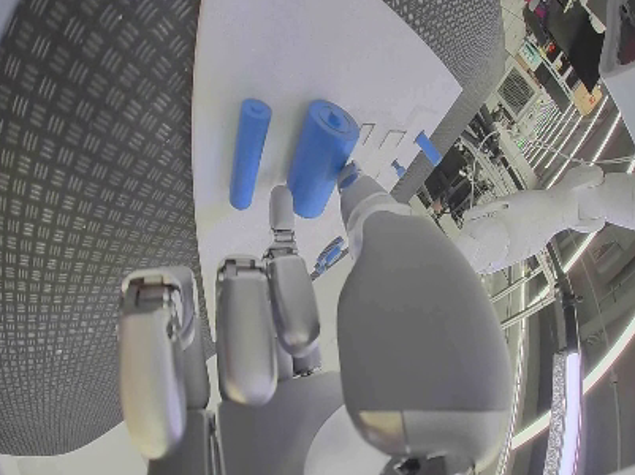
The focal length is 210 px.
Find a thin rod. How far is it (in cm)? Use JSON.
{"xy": [249, 154], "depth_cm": 9.3}
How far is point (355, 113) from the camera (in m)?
0.15
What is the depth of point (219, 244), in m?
0.16
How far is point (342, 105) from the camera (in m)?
0.14
